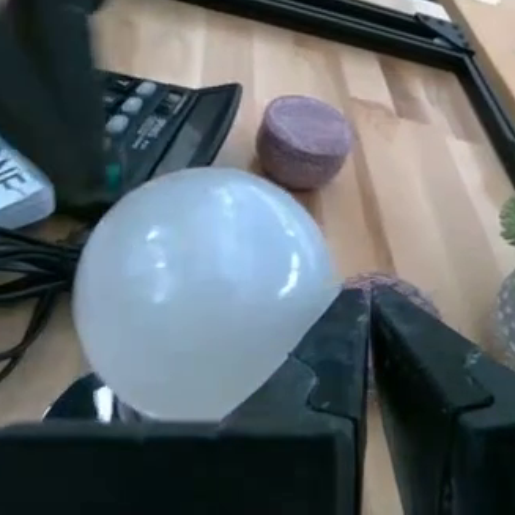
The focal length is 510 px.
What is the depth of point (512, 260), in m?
0.374
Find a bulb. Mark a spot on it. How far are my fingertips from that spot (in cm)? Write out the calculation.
Where the fingertips would meet: pixel (366, 319), depth ≈ 10.9 cm
Bulb: pixel (205, 281), depth ≈ 10.6 cm
Ahead = object depth − fingertip depth = 10.6 − 10.9 = -0.3 cm
Right of the fingertips ≈ -3.4 cm
Down from the fingertips ≈ -0.8 cm
Total distance = √(ahead² + right² + down²) = √((-0.3)² + (-3.4)² + (-0.8)²) = 3.5 cm
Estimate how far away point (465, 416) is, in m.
0.057
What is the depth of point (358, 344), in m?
0.077
